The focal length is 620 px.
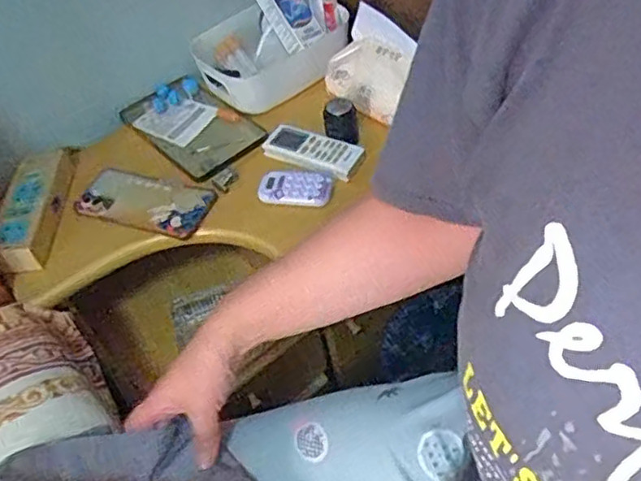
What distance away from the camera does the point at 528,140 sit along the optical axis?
23.9cm

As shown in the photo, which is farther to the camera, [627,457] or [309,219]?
[309,219]

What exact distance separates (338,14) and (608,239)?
0.73 meters

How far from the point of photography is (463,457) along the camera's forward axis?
451 mm

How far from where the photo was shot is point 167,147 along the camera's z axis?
0.82 m

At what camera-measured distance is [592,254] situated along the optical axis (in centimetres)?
21.5

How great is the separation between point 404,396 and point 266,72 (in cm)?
48.5

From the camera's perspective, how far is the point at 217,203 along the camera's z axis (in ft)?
2.41

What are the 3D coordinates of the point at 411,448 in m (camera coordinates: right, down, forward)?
(0.069, 0.157, 0.466)

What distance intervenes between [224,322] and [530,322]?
29.4cm

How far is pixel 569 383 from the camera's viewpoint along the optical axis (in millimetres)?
223

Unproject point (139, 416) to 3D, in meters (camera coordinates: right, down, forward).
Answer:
(-0.145, 0.141, 0.495)

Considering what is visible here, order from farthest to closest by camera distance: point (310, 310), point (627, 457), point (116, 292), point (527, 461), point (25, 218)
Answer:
point (116, 292) → point (25, 218) → point (310, 310) → point (527, 461) → point (627, 457)

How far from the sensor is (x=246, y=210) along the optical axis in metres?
0.74

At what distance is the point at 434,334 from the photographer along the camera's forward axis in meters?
0.87

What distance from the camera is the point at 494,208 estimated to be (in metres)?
0.26

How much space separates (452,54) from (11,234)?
0.58 metres

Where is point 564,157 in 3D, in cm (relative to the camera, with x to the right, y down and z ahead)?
(8.8, -3.0, 22.2)

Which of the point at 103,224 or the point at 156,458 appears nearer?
the point at 156,458

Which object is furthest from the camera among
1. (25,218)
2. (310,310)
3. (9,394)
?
(25,218)

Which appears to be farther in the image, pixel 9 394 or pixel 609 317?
pixel 9 394

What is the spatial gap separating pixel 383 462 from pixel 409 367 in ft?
1.33

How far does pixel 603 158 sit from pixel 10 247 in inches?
24.96
